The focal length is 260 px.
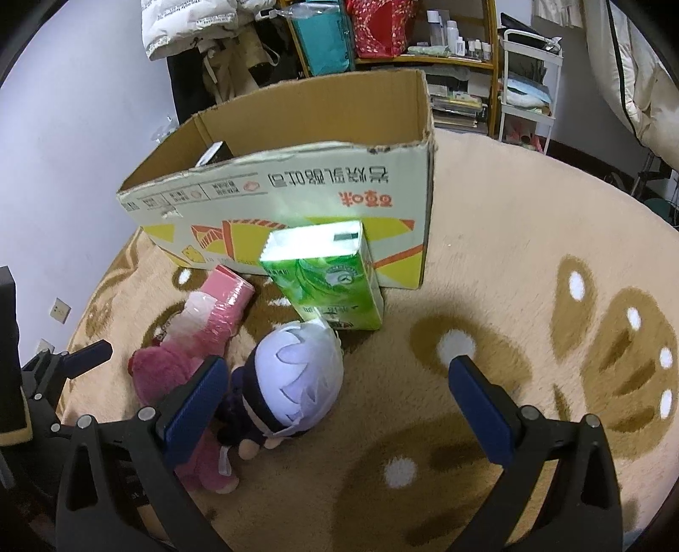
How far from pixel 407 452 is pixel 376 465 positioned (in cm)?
2.0

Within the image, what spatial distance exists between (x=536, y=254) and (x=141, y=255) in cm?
48.8

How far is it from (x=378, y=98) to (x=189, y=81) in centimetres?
92.7

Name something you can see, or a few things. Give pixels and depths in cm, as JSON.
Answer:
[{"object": "green tissue pack", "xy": [327, 285], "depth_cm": 13.3}, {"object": "open cardboard box", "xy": [297, 187], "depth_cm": 11.9}, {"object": "white-haired doll", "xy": [293, 382], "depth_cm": 11.4}]

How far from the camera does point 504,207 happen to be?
209 mm

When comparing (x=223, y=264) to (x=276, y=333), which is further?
(x=223, y=264)

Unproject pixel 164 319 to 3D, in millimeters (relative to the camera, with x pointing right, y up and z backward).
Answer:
(-176, -38, -220)

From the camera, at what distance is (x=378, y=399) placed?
0.150 metres

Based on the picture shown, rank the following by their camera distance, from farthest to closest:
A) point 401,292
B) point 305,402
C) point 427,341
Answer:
point 401,292, point 427,341, point 305,402

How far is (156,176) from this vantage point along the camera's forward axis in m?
0.196

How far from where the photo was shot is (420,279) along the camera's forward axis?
6.68 inches

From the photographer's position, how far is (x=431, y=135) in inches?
3.61

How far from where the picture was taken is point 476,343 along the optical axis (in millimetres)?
153

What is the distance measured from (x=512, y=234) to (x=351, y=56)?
2.737 feet

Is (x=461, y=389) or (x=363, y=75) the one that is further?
(x=363, y=75)

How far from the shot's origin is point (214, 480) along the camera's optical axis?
0.121 metres

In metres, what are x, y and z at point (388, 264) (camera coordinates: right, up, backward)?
(0.031, 0.011, -0.160)

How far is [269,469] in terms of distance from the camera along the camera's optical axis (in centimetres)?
13.7
